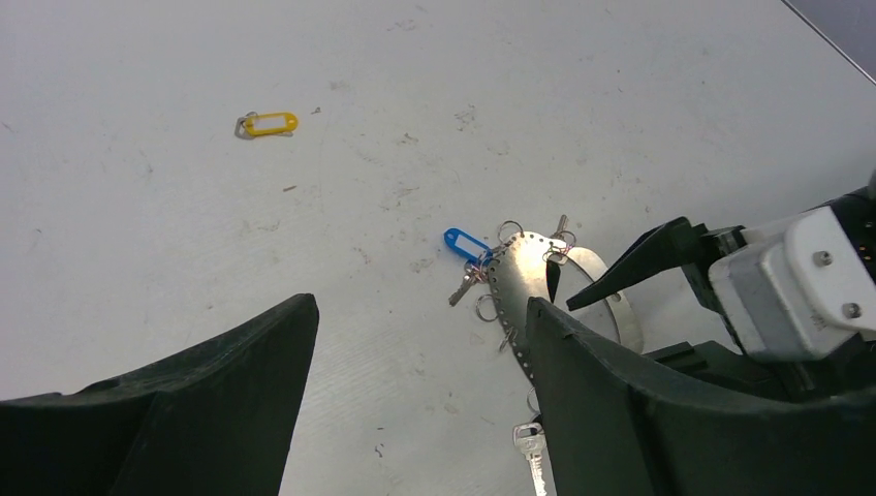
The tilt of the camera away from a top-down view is 25°.
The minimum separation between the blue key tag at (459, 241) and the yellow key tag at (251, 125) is 0.182 metres.
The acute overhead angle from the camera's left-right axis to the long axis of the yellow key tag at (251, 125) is 8°.
